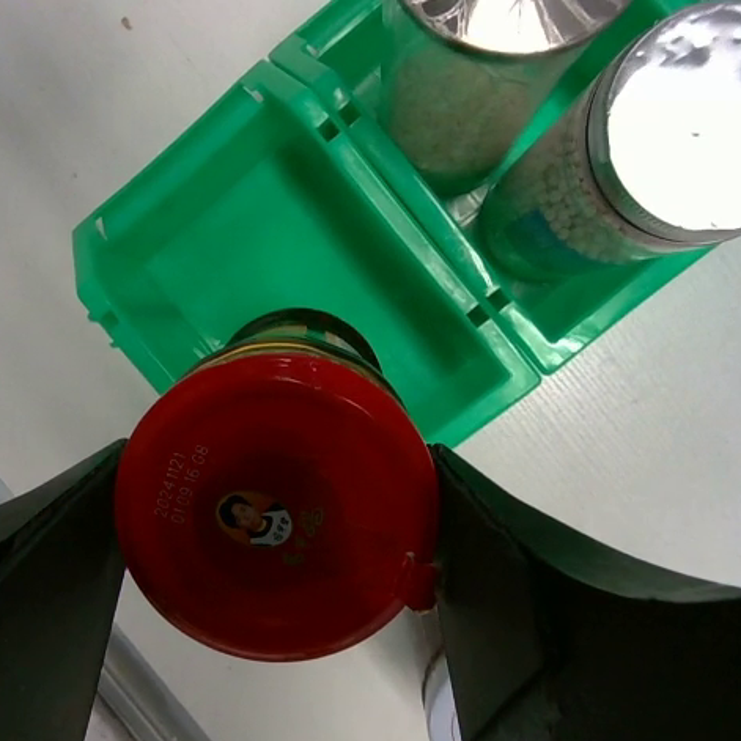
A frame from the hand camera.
true width of the red-lidded jar at (277, 496)	6.1 cm
depth at the red-lidded jar at (277, 496)	11.5 cm
the white-lidded jar at (682, 150) depth value	15.2 cm
